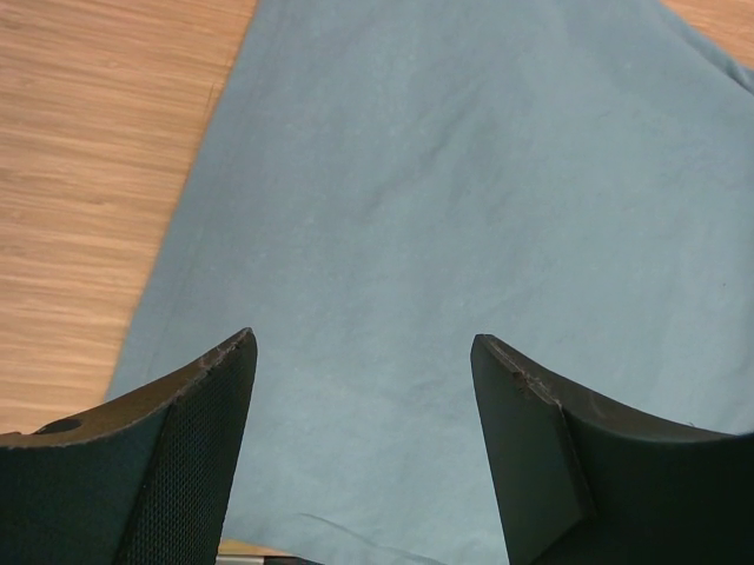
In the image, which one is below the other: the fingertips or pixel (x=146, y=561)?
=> pixel (x=146, y=561)
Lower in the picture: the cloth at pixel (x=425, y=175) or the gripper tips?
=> the gripper tips
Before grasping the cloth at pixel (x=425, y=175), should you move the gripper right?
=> yes
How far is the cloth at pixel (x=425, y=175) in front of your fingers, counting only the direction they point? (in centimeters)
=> ~19.5 cm
